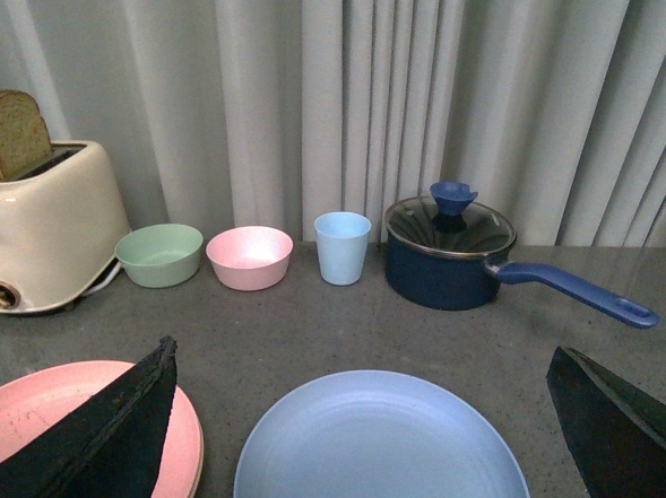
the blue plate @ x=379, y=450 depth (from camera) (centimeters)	38.7
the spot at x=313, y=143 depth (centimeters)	64.2
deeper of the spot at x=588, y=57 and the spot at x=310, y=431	spot at x=588, y=57
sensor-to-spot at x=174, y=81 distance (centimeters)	60.4
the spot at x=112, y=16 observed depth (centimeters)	57.7
